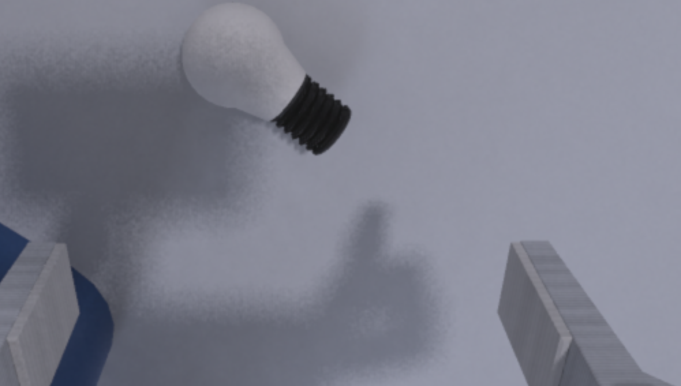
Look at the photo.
Need to know the nearer one: the bulb @ (259,75) or point (397,280).
bulb @ (259,75)
what depth is point (101,360) at
(in centimeters) Leave out the unit.
22.5
From this vantage point, how far off is point (184,344)? (in centimeters) Leave out the unit.
24.3
Is point (449,145) located more distant from the camera compared to point (126,334)?
nope
What's the depth to point (445,314)? (in centimeters) Leave out the unit.
24.0
